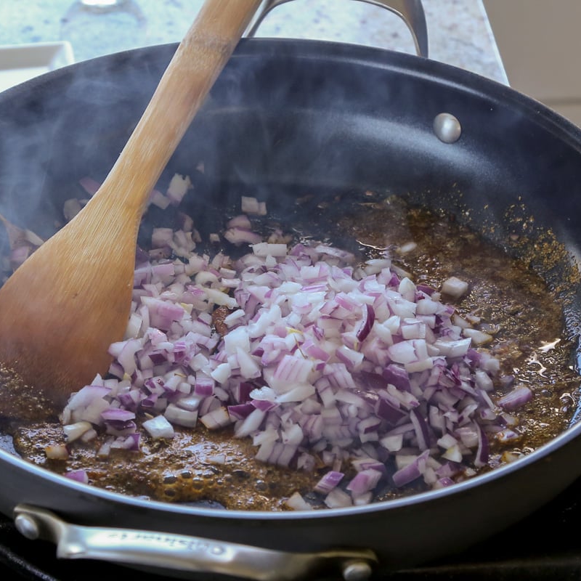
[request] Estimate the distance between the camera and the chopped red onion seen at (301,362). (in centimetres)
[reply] 47.6 cm.
